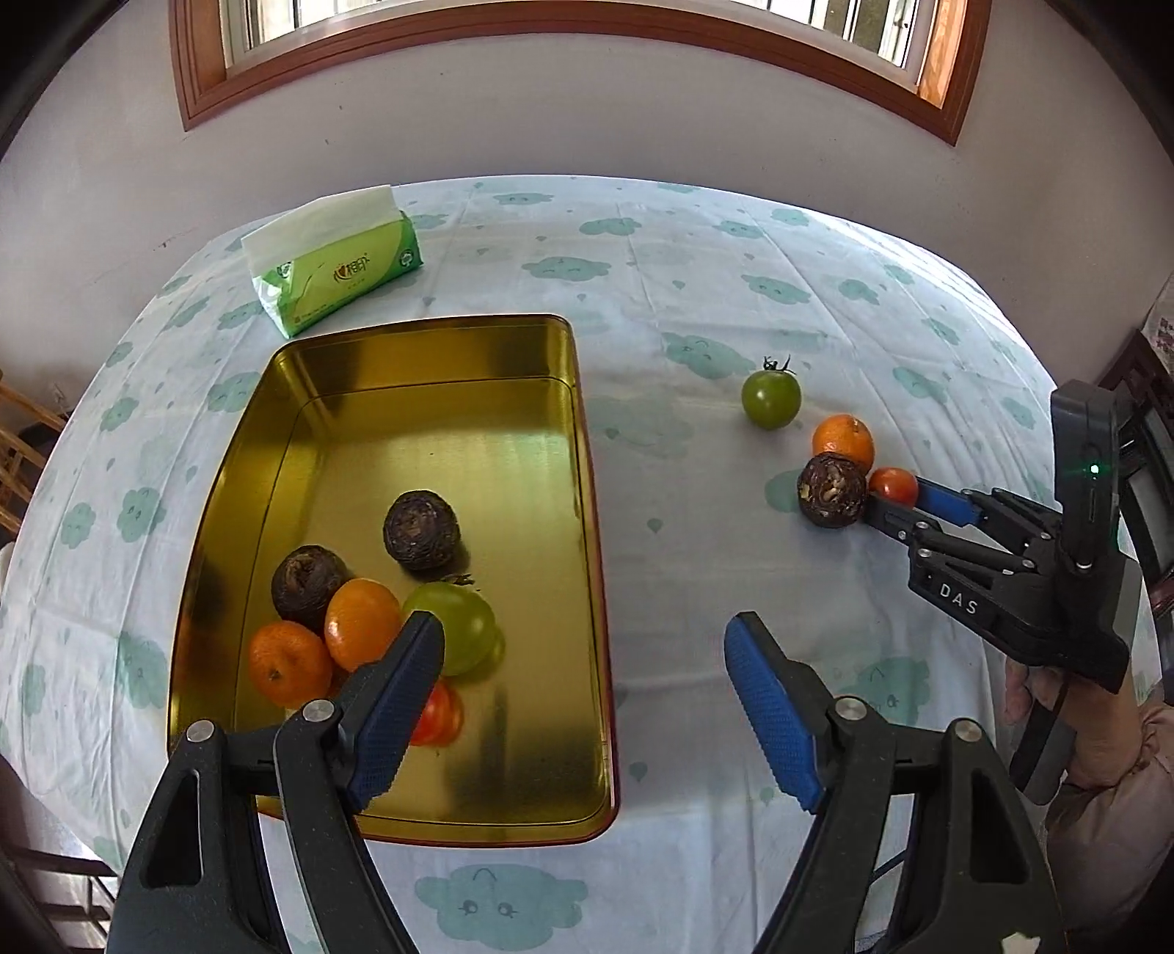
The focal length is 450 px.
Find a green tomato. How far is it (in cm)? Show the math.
Pixel: (467, 617)
Edge pixels: (427, 583), (480, 661)
Apparent size = sqrt((480 - 427)^2 + (661 - 583)^2) = 94 px
True size: about 3.6 cm
Depth = focal length * true size / apparent size = 450 * 3.6 / 94 = 17.2 cm
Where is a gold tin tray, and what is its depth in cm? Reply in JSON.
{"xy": [467, 409], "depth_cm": 25.2}
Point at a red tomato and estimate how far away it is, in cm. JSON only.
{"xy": [894, 485], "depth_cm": 21.2}
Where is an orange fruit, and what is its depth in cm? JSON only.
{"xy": [365, 617], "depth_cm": 15.7}
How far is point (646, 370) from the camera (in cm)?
27.7
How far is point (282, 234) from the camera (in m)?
0.24
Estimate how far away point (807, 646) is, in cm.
18.9
